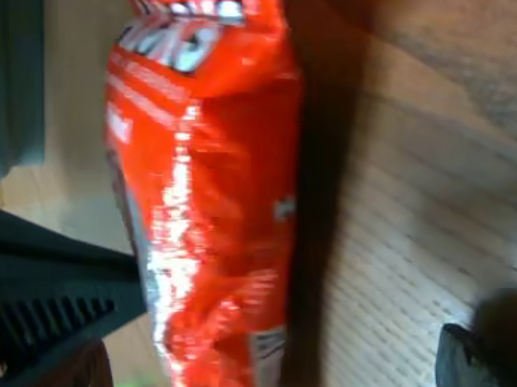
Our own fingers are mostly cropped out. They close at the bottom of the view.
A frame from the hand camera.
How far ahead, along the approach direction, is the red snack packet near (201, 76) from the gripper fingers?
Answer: The red snack packet near (201, 76) is 3.2 centimeters ahead.
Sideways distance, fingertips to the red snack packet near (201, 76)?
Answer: Best guess: 1.3 centimeters to the left.
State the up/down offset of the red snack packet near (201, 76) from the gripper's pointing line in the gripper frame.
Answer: Jog 5.2 centimeters up.
